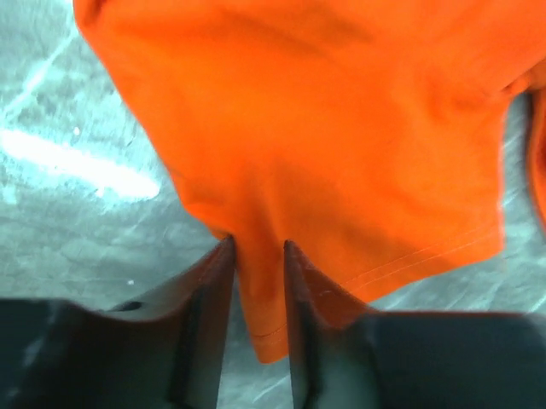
How far into the scene is the spot at (497, 80), counting from the camera?
a: 5.3 in b: 3.1 in c: 9.2 in d: 15.9 in
-> a: 5.3 in
Which one is more in the foreground, the spot at (210, 254) or the spot at (245, 193)?
a: the spot at (245, 193) b: the spot at (210, 254)
-> b: the spot at (210, 254)
What's the as-the-crow-flies distance from the spot at (284, 20) to the spot at (497, 80)?
a: 3.5 in b: 1.6 in c: 1.1 in d: 2.4 in
-> a: 3.5 in
is the camera less than 10 in away from the spot at (319, 66)
a: No b: Yes
-> b: Yes
Tell me the distance from the viewpoint to the spot at (84, 216).
a: 3.0 in b: 5.6 in c: 1.6 in
-> b: 5.6 in
If I'm looking through this camera, how far away is the spot at (100, 244)?
a: 5.8 in b: 8.6 in
-> a: 5.8 in
Camera distance of the spot at (284, 20)?
a: 2.3 in b: 4.9 in
-> b: 4.9 in
Please determine how far apart the spot at (100, 244) and the spot at (245, 193) are.
a: 2.7 in b: 1.4 in
-> a: 2.7 in
